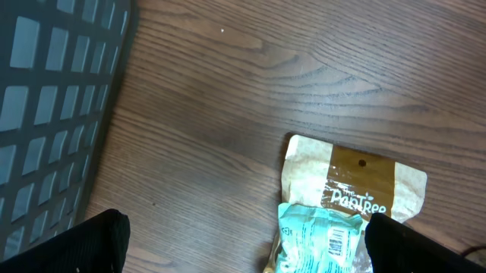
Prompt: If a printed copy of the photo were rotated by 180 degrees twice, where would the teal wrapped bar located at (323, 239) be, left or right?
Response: right

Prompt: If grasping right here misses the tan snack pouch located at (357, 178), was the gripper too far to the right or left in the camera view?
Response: left

